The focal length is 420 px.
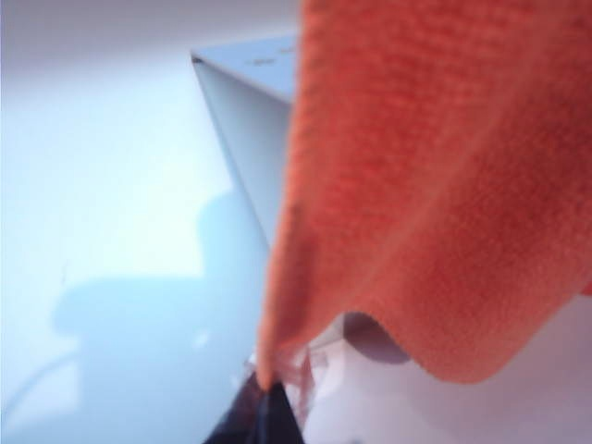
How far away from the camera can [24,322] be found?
0.21 m

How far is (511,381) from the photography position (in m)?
0.24

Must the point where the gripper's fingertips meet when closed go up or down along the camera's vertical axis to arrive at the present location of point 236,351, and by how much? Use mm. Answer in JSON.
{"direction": "down", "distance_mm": 30}

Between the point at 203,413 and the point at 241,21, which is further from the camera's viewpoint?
the point at 241,21

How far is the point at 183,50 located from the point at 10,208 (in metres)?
0.15

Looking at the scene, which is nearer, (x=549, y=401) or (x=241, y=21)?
(x=549, y=401)

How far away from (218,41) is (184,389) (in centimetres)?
23.5

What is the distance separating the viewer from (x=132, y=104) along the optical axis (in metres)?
0.27

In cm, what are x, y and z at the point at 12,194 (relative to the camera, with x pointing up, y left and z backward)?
(1.6, 16.3, -23.6)

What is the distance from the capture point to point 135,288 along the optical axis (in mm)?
226

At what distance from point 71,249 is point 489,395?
24.1 centimetres

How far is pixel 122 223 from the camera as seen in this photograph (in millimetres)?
239

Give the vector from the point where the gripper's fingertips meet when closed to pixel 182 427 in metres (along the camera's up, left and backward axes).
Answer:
(-0.060, 0.049, -0.108)

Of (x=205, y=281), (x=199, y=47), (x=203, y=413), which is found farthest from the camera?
(x=199, y=47)

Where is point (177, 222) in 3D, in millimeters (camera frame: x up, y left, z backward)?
(0, 74, -244)

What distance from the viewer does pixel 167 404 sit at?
206 millimetres

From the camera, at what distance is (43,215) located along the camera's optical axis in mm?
234

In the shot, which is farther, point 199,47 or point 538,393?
point 199,47

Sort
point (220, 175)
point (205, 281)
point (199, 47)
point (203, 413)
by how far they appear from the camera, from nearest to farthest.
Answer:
point (203, 413)
point (205, 281)
point (220, 175)
point (199, 47)

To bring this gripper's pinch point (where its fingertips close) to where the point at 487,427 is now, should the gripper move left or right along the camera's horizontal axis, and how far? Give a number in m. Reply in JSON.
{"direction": "right", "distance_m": 0.107}

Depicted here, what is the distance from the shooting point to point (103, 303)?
22.0 cm

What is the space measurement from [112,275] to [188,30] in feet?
0.61

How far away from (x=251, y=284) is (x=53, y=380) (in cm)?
10.5

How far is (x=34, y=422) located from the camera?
194 mm

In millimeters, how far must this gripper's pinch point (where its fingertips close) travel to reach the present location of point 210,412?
130

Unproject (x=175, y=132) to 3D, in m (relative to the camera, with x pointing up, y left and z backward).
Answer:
(0.058, 0.082, -0.269)
